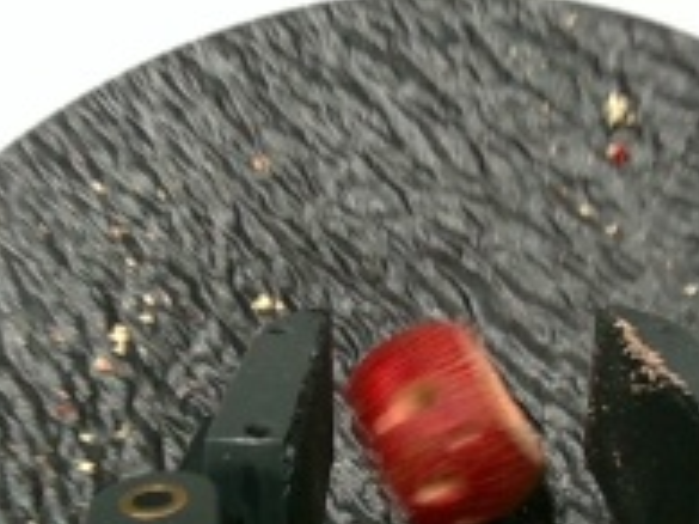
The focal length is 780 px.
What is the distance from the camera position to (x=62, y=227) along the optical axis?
0.568ft

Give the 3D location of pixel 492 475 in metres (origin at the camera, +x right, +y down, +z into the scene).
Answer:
(0.019, 0.028, 0.101)

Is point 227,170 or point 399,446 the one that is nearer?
point 399,446

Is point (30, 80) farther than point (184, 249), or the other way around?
point (30, 80)

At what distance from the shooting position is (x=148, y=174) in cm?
17.5

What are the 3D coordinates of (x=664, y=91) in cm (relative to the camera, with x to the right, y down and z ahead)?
(5.7, -3.1, 13.9)

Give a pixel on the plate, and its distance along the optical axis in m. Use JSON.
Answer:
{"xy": [457, 127], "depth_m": 0.156}

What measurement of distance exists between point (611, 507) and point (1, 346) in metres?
0.123

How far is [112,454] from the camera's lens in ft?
0.468

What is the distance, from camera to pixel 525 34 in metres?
0.158

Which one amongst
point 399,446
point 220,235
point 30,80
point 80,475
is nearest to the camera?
point 399,446

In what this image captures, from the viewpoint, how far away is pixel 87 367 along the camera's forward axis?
15.5 centimetres

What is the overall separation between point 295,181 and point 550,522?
0.086 metres

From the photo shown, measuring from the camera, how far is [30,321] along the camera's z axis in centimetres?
16.4

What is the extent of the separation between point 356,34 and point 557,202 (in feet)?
0.203

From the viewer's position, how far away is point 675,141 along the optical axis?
13.4cm

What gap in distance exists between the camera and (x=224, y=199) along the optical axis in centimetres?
16.7
